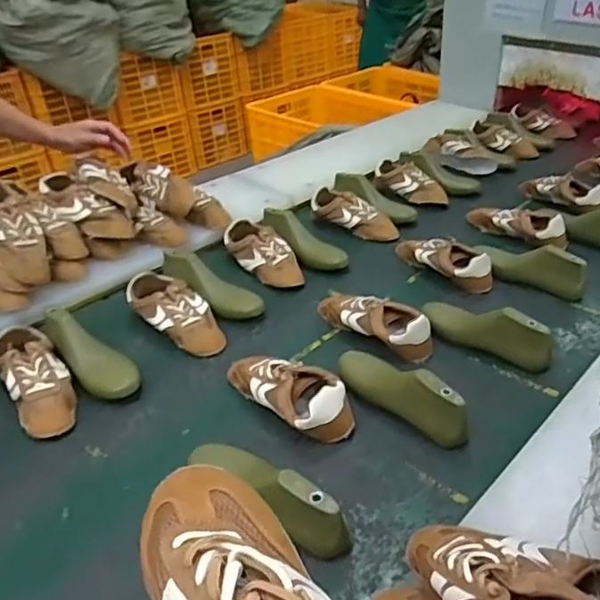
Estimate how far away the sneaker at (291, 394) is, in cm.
91.3
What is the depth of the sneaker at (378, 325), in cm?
105.6
